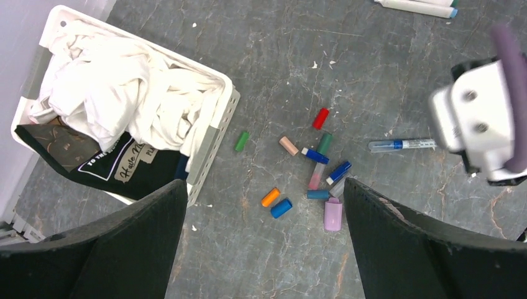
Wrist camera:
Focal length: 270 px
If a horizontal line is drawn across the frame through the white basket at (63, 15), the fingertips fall below it.
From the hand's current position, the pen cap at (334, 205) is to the right.
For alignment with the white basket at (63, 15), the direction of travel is left.
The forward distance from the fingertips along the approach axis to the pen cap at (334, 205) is 98 millimetres.
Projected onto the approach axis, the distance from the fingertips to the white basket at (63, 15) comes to 309 millimetres.
